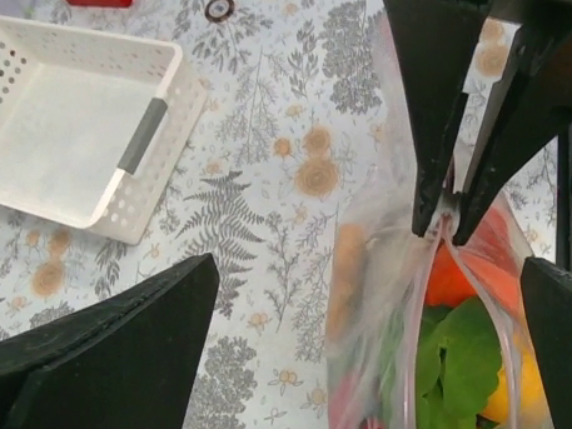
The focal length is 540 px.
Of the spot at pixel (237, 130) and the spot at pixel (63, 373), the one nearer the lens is the spot at pixel (63, 373).
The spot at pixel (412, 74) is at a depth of 13.0 centimeters.
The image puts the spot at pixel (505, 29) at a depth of 53.8 centimeters.
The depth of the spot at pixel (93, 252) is 62.2 centimeters.
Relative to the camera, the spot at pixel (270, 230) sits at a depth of 55.4 centimeters.
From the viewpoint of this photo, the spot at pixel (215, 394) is 51.4 centimeters away.
